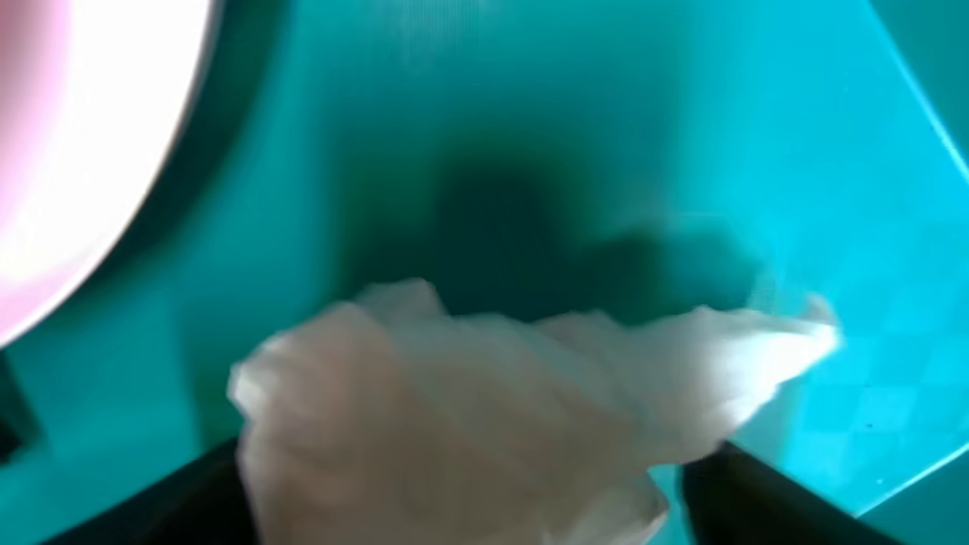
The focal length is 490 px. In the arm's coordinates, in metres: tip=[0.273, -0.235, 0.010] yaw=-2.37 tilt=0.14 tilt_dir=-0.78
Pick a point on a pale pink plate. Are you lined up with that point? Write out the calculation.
Pale pink plate: at (99, 55)
Going straight down, the gripper lands at: (481, 447)
Error right in the image ~ -0.063 m
Error up in the image ~ 0.070 m
Image right, in the arm's axes = (cos(yaw), sin(yaw)) = (cos(-2.37), sin(-2.37)) = (-0.717, -0.697)
Image up, in the arm's axes = (-sin(yaw), cos(yaw)) = (0.697, -0.717)
Move = error right * image right + error up * image up = -0.063 * (-0.717, -0.697) + 0.070 * (0.697, -0.717) = (0.094, -0.006) m
New position = tip + move = (0.273, -0.235) + (0.094, -0.006) = (0.367, -0.241) m
Length of the move = sqrt(0.094**2 + (-0.006)**2) = 0.094 m
Lined up (within 0.02 m)? 0.094 >= 0.02, so no
